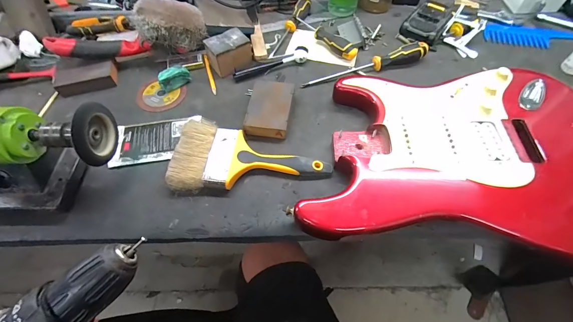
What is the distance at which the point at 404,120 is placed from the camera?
16.62 inches

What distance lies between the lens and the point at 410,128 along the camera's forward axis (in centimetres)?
41.4

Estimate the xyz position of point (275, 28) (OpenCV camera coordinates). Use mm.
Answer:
(-25, -294, 630)

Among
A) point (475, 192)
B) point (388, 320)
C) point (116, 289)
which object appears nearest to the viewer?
point (116, 289)

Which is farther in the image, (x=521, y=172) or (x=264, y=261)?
(x=264, y=261)

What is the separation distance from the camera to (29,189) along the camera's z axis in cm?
39.7

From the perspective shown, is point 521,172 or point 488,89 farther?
point 488,89

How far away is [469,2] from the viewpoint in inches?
26.21

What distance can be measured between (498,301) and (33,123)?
1.358 m

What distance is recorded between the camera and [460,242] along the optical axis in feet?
3.535

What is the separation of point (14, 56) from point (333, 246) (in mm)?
1022

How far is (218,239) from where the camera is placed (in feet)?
1.288

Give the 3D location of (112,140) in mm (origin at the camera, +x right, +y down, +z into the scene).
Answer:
(-241, -29, 395)

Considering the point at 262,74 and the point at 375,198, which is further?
the point at 262,74

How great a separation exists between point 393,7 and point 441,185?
48.6 centimetres

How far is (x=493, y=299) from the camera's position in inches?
39.81

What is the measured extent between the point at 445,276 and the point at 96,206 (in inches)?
44.07

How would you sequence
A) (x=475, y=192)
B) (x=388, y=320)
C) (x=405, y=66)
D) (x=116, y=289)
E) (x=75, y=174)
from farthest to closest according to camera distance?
(x=388, y=320) > (x=405, y=66) > (x=75, y=174) > (x=475, y=192) > (x=116, y=289)

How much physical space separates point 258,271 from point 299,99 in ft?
1.091

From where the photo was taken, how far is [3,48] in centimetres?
53.6

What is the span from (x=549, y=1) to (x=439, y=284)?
2.916 ft

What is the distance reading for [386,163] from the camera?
387mm

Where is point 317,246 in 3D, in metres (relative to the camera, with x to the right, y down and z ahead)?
(0.114, 0.319, 1.056)
